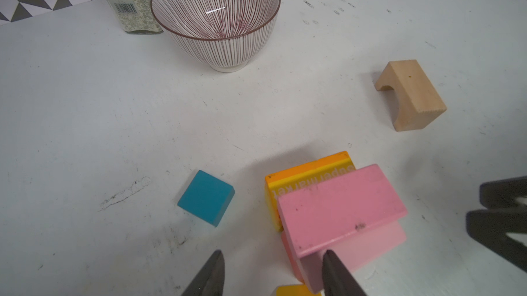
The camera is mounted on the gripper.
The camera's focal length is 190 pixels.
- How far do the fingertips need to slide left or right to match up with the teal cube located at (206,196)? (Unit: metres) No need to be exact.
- It comes to 0.05 m left.
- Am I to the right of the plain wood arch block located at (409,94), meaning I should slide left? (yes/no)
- No.
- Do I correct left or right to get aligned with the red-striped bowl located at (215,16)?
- Looks like left.
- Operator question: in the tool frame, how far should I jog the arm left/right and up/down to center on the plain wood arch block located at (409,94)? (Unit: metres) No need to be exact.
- Move the gripper 0.13 m right and 0.05 m up.
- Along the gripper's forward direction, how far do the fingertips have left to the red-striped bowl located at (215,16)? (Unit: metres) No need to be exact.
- 0.20 m or so.
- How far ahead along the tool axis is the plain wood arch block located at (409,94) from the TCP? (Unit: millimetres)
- About 114 mm, forward only.
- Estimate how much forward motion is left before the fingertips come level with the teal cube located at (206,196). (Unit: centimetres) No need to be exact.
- Looks like 5 cm.
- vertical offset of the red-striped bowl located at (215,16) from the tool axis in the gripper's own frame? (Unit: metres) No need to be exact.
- In the gripper's own frame, the vertical correction needed to align with the red-striped bowl located at (215,16) is 0.12 m up.
